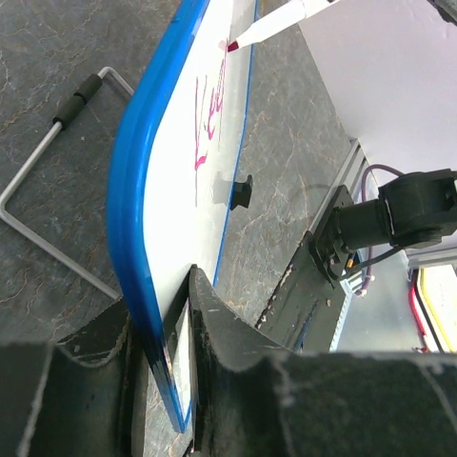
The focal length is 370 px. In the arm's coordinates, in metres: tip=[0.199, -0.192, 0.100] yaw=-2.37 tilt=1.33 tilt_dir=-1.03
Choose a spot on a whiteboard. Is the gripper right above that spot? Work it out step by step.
Whiteboard: at (181, 130)
Spot straight below the gripper: (58, 307)
Error right in the picture ≈ -0.048 m (measured in the arm's xy plane; from this camera angle, the point appears right of the landing spot)
Error up in the picture ≈ 0.016 m
Picture right, in the arm's axes = (cos(yaw), sin(yaw)) = (cos(-2.37), sin(-2.37)) = (-0.717, -0.697)
Picture up, in the arm's axes = (-sin(yaw), cos(yaw)) = (0.697, -0.717)
Move = error right * picture right + error up * picture up = -0.048 * (-0.717, -0.697) + 0.016 * (0.697, -0.717) = (0.046, 0.022) m
New position = tip + move = (0.199, -0.192) + (0.046, 0.022) = (0.245, -0.170) m
Distance to move = sqrt(0.046^2 + 0.022^2) = 0.051 m
Lined up (within 0.02 m)? 0.051 >= 0.02, so no
